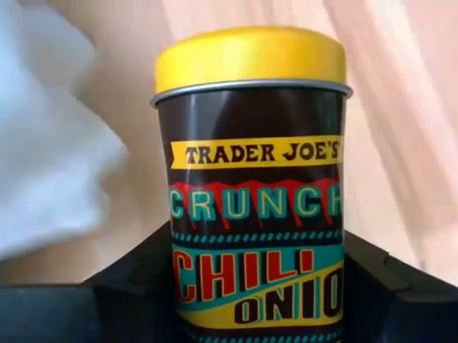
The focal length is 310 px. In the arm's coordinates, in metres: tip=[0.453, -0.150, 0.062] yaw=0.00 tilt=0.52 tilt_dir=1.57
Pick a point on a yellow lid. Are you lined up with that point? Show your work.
Yellow lid: pixel (251, 59)
Spot straight below the gripper: (237, 227)
Offset right in the picture ≈ -0.002 m
Offset up in the picture ≈ 0.033 m
Picture right, in the arm's axes = (cos(yaw), sin(yaw)) = (cos(0.00), sin(0.00)) = (1.000, 0.000)
Picture up, in the arm's axes = (-sin(yaw), cos(yaw)) = (0.000, 1.000)
Move = offset right × picture right + offset up × picture up = -0.002 × (1.000, 0.000) + 0.033 × (0.000, 1.000) = (-0.002, 0.033) m
Target = tip + move = (0.453, -0.150) + (-0.002, 0.033) = (0.451, -0.117) m
Distance to move = √((-0.002)² + 0.033²) = 0.033 m
Lined up (within 0.02 m)? 0.033 ≥ 0.02, so no
